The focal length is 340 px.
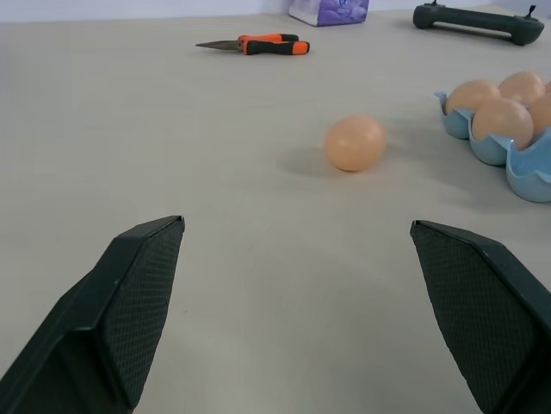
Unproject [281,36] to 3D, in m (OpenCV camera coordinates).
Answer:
(0.012, -0.245, 0.473)

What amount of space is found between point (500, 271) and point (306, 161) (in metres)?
0.20

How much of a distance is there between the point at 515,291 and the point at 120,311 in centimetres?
7.3

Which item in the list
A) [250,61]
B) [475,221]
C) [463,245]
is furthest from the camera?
[250,61]

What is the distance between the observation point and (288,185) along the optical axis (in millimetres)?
236

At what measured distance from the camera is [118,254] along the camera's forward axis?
6.9cm

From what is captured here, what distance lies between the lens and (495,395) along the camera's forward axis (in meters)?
0.06

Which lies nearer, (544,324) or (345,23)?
(544,324)

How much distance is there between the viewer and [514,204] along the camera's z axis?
0.764ft

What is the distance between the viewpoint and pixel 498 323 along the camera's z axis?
0.211 ft

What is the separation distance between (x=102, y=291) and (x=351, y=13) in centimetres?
72.6

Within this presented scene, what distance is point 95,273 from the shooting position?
0.07 metres

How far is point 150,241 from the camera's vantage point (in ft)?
0.25

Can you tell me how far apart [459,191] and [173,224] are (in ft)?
0.73

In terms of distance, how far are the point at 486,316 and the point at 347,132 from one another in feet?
0.60

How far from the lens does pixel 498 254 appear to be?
71 millimetres

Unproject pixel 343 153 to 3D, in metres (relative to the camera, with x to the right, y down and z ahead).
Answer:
(0.048, -0.039, 0.234)

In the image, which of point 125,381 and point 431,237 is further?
point 431,237

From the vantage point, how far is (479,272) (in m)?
0.07

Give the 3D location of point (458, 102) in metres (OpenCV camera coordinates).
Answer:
(0.156, -0.091, 0.280)

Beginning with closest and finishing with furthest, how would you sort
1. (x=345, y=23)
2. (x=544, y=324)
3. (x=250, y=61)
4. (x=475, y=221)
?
(x=544, y=324), (x=475, y=221), (x=250, y=61), (x=345, y=23)

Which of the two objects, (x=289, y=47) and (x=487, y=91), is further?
(x=289, y=47)
